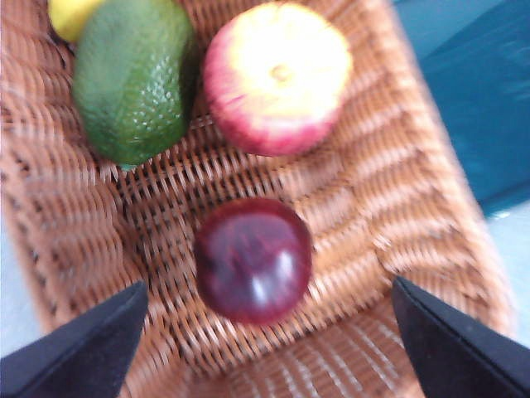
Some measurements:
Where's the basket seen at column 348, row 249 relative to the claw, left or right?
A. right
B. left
A.
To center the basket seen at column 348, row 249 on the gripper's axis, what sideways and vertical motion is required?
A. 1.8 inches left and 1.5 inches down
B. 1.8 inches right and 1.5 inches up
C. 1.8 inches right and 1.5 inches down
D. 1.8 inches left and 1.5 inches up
C.
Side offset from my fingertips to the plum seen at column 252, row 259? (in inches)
0.3 inches left.
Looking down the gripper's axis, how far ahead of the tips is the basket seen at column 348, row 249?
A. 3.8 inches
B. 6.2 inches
A.
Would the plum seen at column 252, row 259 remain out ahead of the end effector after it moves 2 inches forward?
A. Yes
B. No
B.
